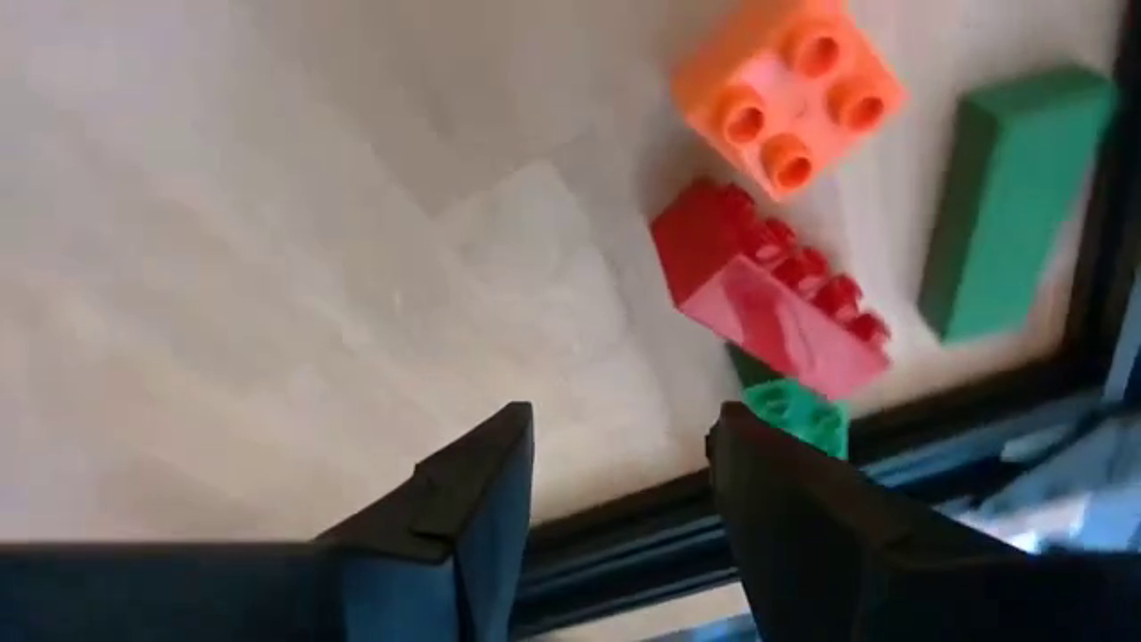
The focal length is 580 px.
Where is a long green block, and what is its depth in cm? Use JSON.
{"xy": [1013, 197], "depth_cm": 13.7}
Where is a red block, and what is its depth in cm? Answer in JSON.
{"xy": [767, 295], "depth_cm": 13.2}
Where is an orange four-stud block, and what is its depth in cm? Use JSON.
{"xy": [788, 93], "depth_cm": 10.9}
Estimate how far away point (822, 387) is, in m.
0.158
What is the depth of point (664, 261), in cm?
14.0
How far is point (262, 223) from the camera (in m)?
0.140
